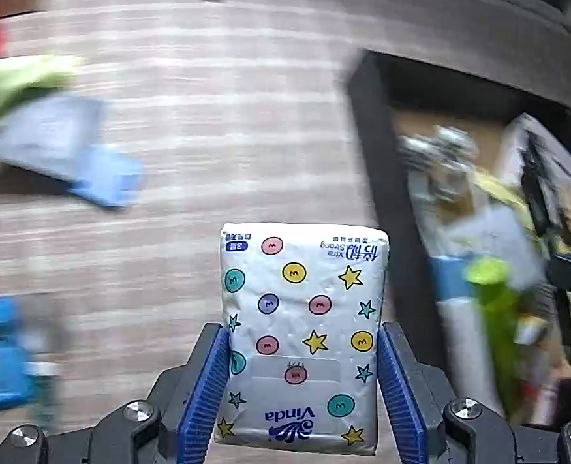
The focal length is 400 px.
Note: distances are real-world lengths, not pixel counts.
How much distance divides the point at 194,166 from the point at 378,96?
14.5cm

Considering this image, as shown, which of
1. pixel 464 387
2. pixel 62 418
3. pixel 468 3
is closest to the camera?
pixel 62 418

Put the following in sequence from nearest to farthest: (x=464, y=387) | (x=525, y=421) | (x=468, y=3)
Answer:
(x=464, y=387) < (x=525, y=421) < (x=468, y=3)

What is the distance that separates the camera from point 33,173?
235mm

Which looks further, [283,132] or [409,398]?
[283,132]

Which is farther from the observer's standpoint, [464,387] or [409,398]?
[464,387]

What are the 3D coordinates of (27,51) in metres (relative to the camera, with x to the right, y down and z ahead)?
(-0.221, -0.151, 0.263)

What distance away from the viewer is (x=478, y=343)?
0.23 metres

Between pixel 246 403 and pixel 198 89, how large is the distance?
0.829 ft

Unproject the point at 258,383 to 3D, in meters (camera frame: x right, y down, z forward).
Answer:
(-0.008, 0.044, 0.111)

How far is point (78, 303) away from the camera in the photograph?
21.8 cm

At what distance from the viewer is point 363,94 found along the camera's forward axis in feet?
1.00

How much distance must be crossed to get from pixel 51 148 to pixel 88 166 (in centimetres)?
2.9

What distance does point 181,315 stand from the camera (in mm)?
235

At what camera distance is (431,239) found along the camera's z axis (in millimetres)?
285

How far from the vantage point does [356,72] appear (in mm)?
314

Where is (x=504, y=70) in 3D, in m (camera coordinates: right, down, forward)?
(0.292, -0.217, 0.449)

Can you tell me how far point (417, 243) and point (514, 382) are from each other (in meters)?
0.14

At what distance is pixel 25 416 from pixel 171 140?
8.28 inches

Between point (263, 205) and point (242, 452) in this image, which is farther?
point (263, 205)

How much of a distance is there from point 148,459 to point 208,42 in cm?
32.9

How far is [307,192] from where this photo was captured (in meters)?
0.29

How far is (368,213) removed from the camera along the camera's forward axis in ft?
0.98
